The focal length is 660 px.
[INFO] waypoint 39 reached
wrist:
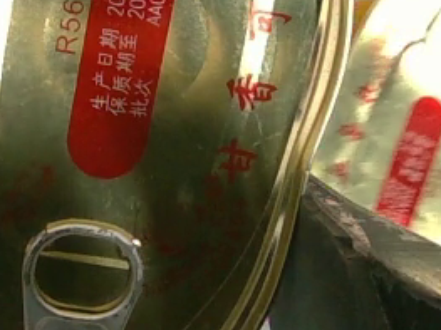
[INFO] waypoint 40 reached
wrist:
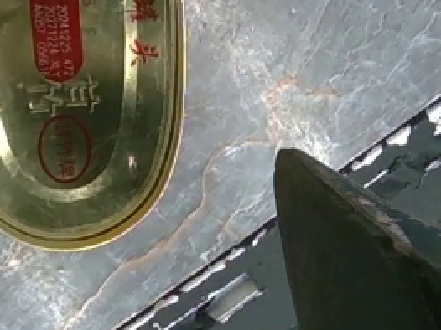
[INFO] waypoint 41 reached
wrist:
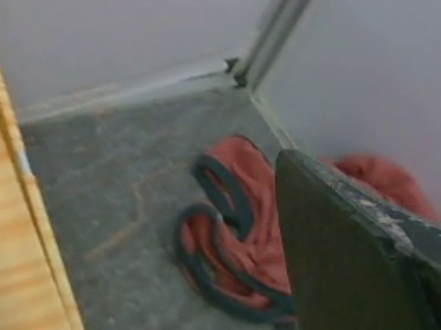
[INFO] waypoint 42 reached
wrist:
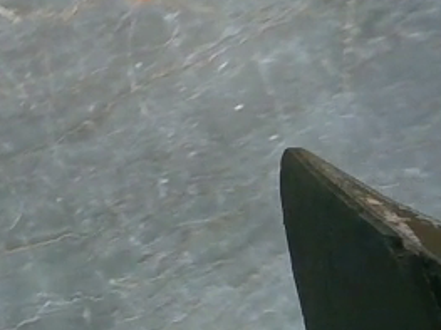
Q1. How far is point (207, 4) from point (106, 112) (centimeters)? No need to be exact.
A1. 10

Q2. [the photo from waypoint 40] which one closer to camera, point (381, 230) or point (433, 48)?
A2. point (381, 230)

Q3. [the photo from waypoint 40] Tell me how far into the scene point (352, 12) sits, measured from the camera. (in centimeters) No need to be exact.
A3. 24

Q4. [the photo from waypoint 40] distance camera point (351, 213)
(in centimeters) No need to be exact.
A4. 11

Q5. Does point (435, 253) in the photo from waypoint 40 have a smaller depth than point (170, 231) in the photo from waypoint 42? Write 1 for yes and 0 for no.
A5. 1

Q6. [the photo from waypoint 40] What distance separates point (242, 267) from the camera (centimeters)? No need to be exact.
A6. 25

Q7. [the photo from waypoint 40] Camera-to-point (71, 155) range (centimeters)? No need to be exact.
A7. 18

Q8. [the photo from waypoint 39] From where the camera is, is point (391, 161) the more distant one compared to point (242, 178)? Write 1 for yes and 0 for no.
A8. 1

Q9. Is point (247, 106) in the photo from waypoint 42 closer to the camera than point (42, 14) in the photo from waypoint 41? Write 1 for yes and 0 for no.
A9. 1

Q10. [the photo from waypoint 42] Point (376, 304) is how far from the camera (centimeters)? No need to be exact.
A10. 10

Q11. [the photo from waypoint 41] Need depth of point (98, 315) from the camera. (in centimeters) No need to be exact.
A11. 61

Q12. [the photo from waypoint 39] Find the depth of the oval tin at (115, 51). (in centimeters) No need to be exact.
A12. 11

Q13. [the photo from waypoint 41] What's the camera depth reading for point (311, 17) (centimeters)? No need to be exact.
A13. 81

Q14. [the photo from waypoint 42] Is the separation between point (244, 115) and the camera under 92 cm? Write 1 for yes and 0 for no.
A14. 1

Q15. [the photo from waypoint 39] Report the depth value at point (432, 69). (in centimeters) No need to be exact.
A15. 21

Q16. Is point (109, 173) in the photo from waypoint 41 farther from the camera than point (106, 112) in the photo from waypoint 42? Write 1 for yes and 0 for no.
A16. 1

